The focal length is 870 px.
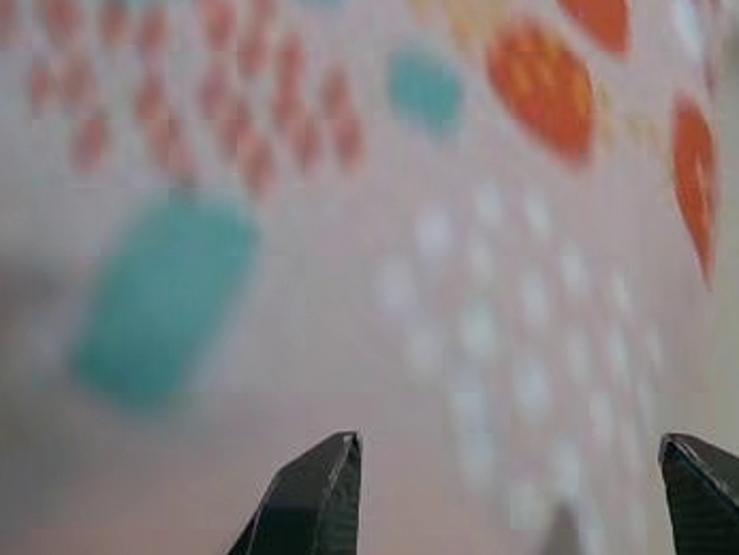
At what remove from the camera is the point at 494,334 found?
0.142m

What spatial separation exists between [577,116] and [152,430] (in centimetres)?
10.0

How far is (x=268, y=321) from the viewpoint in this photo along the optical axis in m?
0.130

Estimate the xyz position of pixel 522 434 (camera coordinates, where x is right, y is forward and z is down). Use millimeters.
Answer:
(25, 137, 26)

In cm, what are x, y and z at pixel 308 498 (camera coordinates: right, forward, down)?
(-0.6, 9.0, 2.3)

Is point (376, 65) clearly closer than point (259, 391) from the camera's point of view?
No

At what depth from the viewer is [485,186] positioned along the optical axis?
15.2cm

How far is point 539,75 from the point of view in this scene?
167 mm

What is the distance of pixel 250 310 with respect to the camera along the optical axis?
5.11 inches

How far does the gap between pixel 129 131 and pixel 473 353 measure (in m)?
0.064

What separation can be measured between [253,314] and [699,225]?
14.6cm

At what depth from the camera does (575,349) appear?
0.151m

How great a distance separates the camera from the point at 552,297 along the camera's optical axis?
14.9 centimetres

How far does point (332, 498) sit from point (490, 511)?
0.147 feet

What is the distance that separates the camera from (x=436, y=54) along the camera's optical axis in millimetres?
159

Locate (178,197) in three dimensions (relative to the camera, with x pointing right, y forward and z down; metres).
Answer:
(-0.029, 0.136, -0.012)

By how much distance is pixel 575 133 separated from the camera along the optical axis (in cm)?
16.8

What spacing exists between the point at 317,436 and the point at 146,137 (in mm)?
54
